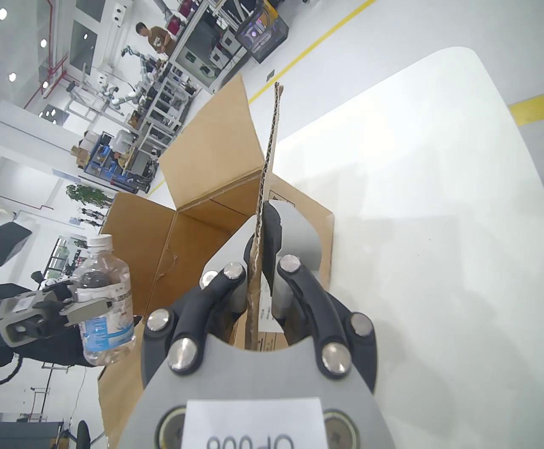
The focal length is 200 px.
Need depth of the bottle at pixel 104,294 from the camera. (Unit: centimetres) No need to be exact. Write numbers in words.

Twenty-six centimetres

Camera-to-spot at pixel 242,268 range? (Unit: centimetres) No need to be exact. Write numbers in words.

Nine centimetres

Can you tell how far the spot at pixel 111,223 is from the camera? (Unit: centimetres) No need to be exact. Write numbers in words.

Thirty-three centimetres

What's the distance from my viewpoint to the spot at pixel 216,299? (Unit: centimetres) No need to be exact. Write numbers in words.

Seven centimetres

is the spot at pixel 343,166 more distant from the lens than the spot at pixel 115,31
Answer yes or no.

No

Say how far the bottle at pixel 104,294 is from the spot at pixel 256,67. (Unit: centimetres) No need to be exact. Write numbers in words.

Three hundred thirteen centimetres

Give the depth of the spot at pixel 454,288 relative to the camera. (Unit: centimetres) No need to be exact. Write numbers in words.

Twenty centimetres

